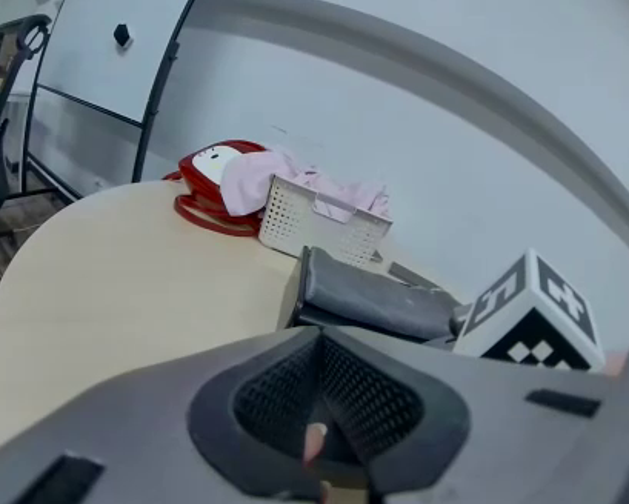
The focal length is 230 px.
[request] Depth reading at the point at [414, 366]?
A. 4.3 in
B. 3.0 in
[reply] B
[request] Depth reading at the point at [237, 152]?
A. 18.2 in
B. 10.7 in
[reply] A
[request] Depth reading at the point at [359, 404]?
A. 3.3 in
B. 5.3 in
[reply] A
